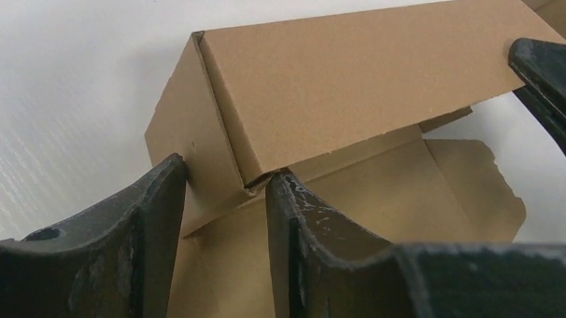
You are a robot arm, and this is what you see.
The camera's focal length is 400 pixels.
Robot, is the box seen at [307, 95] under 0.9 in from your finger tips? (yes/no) no
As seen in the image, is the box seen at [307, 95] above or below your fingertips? above
